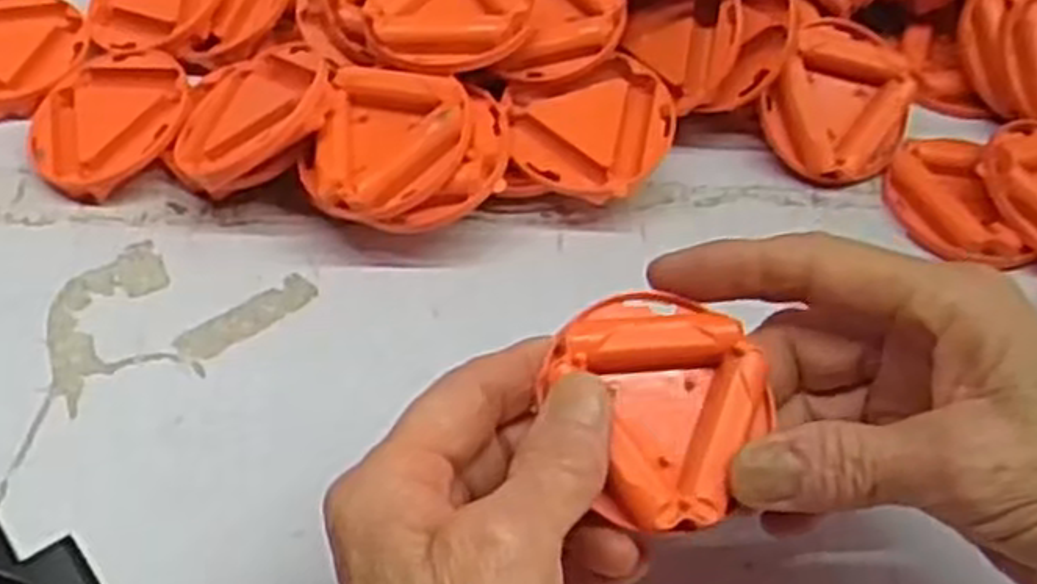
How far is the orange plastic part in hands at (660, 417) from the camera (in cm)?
29.8
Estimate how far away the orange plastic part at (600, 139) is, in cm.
42.3
